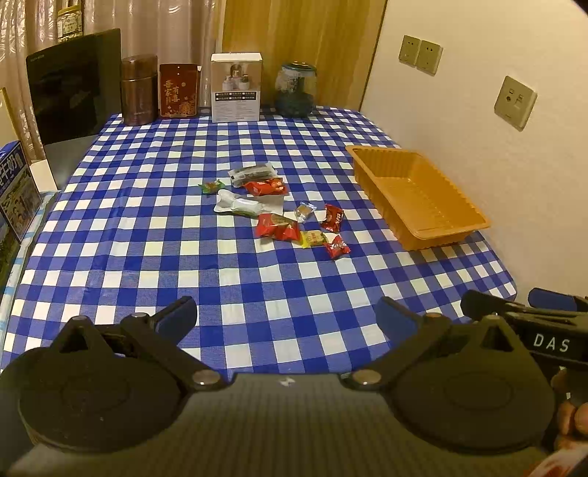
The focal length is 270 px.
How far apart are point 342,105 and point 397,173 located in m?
0.436

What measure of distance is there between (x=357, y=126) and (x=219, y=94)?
427 mm

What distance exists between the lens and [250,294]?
0.336 metres

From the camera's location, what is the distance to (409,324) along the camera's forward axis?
0.313ft

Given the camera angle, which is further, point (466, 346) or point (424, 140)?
point (424, 140)

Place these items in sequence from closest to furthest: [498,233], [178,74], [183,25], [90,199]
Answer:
[90,199] < [498,233] < [178,74] < [183,25]

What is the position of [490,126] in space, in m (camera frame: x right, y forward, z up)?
(0.431, 0.428, 0.222)

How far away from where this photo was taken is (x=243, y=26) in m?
0.623

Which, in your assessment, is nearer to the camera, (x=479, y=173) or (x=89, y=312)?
(x=89, y=312)

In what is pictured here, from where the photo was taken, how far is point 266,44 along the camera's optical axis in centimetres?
68.2

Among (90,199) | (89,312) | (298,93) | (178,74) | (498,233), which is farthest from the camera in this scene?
(298,93)

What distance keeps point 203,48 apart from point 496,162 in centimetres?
153.0

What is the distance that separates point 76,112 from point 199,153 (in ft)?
2.123

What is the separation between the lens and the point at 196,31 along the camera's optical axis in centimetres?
117.9

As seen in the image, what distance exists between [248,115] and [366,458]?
769 millimetres

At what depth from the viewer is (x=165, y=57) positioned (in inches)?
49.27

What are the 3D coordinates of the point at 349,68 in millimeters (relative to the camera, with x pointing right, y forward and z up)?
(212, 790, 549)

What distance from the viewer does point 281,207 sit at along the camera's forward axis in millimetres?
450

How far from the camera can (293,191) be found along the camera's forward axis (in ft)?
1.654

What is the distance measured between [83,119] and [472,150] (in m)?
1.211

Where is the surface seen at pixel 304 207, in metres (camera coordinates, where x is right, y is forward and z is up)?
(0.030, 0.458, 0.041)

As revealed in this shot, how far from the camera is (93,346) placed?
0.062m
